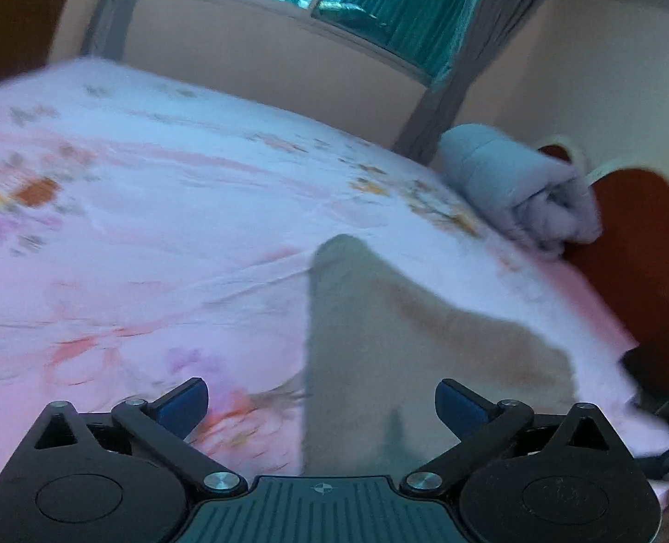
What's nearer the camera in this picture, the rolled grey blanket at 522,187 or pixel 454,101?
The rolled grey blanket at 522,187 sits closer.
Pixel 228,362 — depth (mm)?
About 205 millimetres from the camera.
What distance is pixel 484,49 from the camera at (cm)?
Depth: 147 centimetres.
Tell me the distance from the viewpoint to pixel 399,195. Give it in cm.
About 76 centimetres.
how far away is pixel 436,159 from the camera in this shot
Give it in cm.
Looks like 179 centimetres.
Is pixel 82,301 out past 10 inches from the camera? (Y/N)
N
